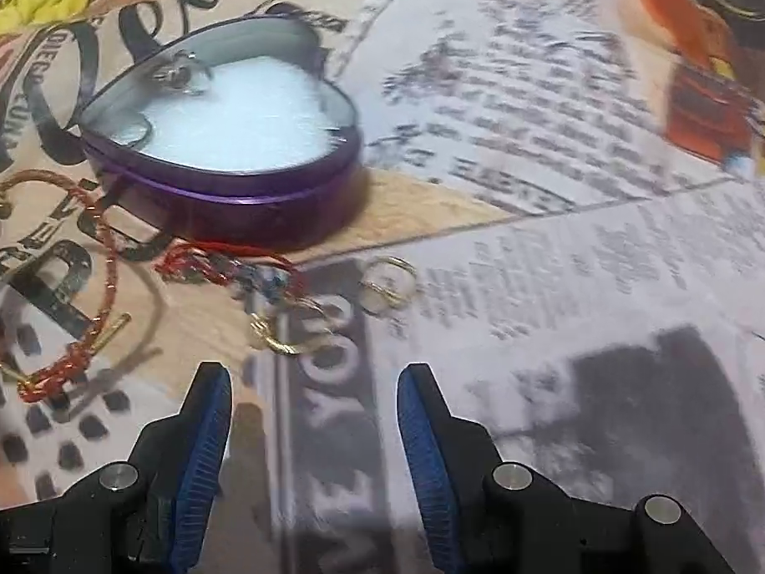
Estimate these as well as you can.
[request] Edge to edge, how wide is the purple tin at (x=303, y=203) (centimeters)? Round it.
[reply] 9 cm
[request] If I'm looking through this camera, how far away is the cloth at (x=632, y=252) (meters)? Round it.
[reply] About 0.15 m.
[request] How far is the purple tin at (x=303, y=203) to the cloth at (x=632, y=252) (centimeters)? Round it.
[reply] roughly 12 cm
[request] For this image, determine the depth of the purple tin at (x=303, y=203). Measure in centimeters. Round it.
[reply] 16 cm or so.
